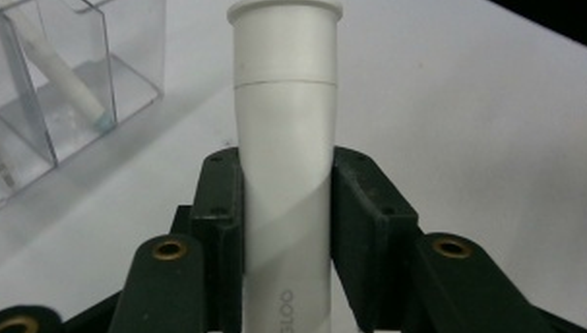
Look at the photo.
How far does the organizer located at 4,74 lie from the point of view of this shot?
15.4 centimeters.
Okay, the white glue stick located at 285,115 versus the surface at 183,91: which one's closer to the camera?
The white glue stick located at 285,115.
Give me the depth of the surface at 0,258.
18.4 centimeters.
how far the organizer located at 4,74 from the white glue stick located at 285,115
13.9 centimeters.
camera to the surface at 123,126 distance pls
24.6 centimeters.
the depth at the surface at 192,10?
32.9 centimeters.
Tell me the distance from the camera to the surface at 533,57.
39.2 centimeters.
